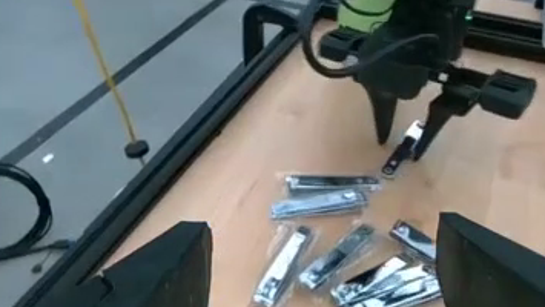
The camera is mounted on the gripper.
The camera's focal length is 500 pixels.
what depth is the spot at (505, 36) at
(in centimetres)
Estimated at 60.5 centimetres.

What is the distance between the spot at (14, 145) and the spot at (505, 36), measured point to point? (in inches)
Best guess: 68.2 inches.

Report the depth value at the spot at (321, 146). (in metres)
Maybe 0.474 metres.

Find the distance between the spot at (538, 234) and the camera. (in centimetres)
Maybe 39.0 centimetres.

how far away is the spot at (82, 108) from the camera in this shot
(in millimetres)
It's 1992 millimetres away.

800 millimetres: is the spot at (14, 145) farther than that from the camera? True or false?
true

